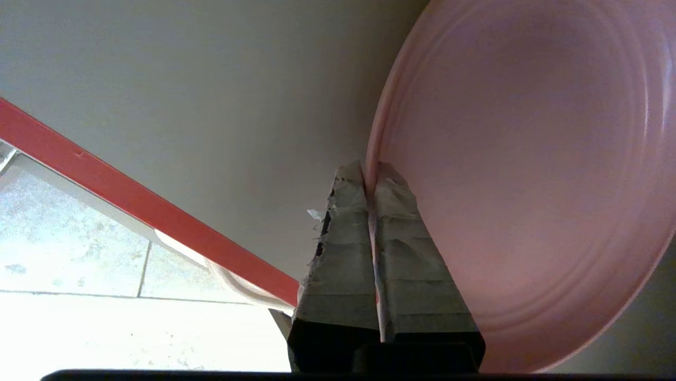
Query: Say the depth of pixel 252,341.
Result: 65cm
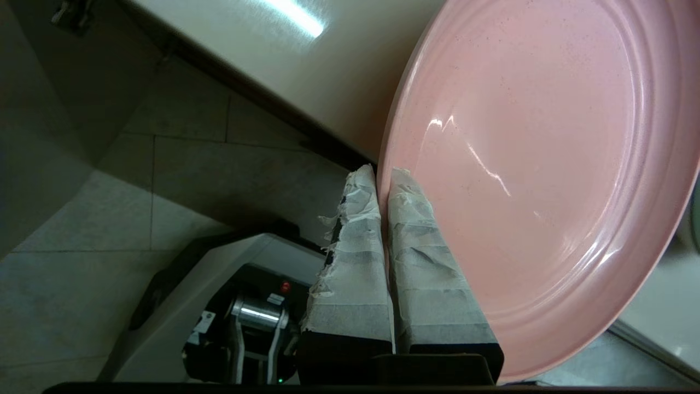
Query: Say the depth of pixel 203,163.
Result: 100cm
